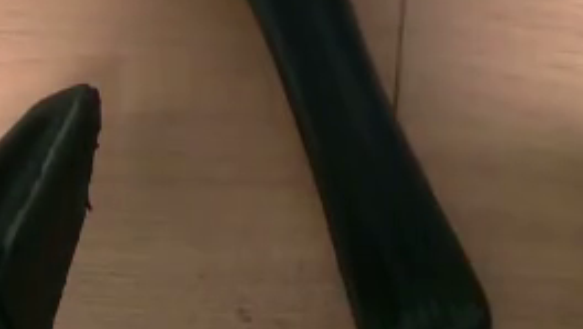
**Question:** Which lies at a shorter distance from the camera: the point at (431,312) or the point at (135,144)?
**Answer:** point at (431,312)

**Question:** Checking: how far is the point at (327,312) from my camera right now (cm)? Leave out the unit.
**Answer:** 14.0

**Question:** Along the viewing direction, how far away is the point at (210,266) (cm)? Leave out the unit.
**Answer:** 14.3

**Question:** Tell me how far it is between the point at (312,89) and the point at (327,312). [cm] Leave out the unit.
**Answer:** 4.3

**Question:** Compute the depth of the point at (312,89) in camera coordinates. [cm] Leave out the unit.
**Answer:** 13.5

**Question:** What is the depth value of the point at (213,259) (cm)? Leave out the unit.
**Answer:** 14.3

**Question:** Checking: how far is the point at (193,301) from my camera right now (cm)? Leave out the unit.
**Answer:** 14.2

